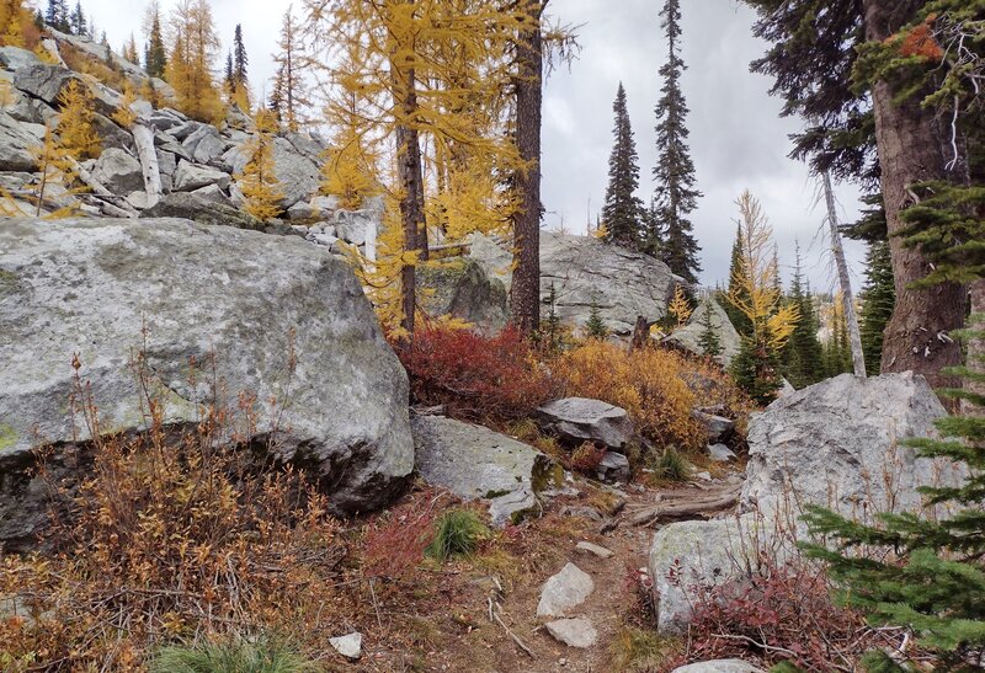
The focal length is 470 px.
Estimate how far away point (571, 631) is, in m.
3.248
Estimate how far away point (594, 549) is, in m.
4.410
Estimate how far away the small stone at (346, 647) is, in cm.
255.1
